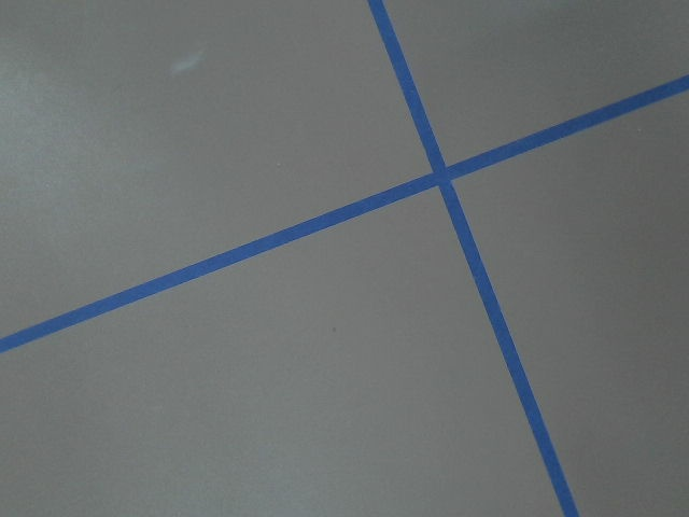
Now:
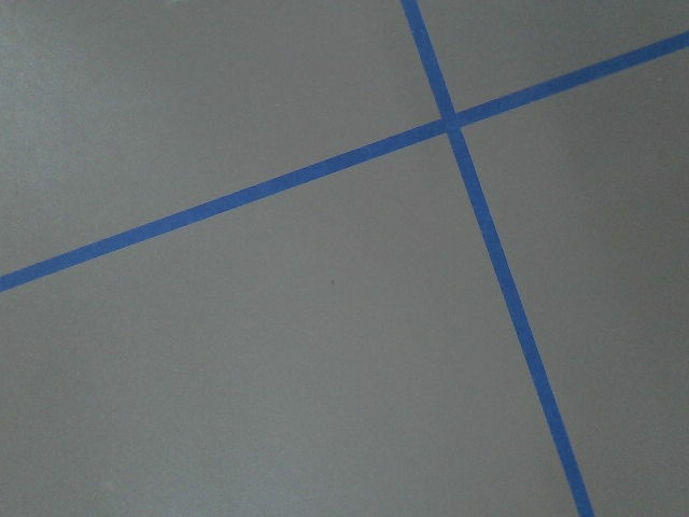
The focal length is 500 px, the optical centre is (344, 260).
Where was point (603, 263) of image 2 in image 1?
[591, 305]
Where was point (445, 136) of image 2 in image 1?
[437, 188]
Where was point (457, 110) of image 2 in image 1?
[447, 164]
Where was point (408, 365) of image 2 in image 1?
[408, 406]
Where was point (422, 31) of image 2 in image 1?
[413, 91]
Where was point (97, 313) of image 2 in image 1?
[114, 363]
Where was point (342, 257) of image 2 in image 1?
[343, 305]
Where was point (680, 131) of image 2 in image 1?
[661, 178]
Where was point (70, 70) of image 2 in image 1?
[85, 136]
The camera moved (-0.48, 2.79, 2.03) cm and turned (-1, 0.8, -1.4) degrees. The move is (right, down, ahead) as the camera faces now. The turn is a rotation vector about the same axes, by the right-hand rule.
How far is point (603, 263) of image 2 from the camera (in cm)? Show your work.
Same point in image 1: (591, 305)
Lens distortion: small
Corrected for the turn = (591, 305) rotated by (1, -0.8, 1.4) degrees = (581, 302)
Parallax in y = 302 - 263 = 39 px
Pixels from centre = 302 - 260 = 42 px
Depth = (focal length · move down - pixels from centre · move ahead) / parallax = (500 · 2.79 - 42 · 2.03) / 39 = (1395 - 85.26) / 39 = 1309.74 / 39 = 33.6 cm
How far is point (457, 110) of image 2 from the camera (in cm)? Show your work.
Same point in image 1: (447, 164)
Lens distortion: small
Corrected for the turn = (447, 164) rotated by (1, -0.8, 1.4) degrees = (443, 158)
Parallax in y = 158 - 110 = 48 px
Pixels from centre = 158 - 260 = -102 px
Depth = (focal length · move down - pixels from centre · move ahead) / parallax = (500 · 2.79 - (-102) · 2.03) / 48 = (1395 - (-207.06)) / 48 = 1602.06 / 48 = 33.4 cm
